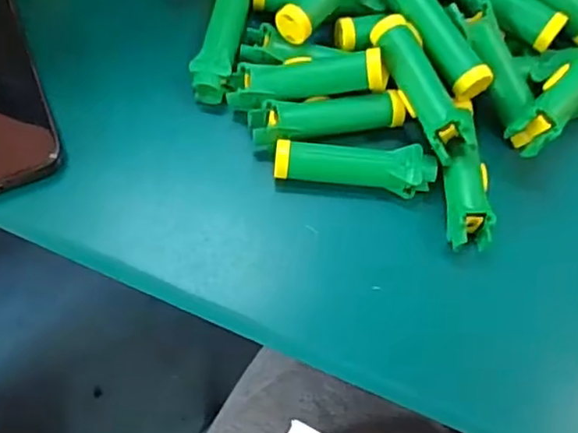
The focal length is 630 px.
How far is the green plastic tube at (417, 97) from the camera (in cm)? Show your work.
Edges: (374, 26), (449, 159)
Real size ≈ 7.8 cm
Apparent size = sqrt((449 - 374)^2 + (159 - 26)^2) = 153 px
Distance from the camera = focal length * real size / apparent size = 630 * 7.8 / 153 = 32.1 cm
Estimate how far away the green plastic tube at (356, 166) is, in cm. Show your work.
Edges: (273, 166), (438, 172)
Real size ≈ 8.5 cm
Apparent size = sqrt((438 - 273)^2 + (172 - 166)^2) = 165 px
Distance from the camera = focal length * real size / apparent size = 630 * 8.5 / 165 = 32.5 cm
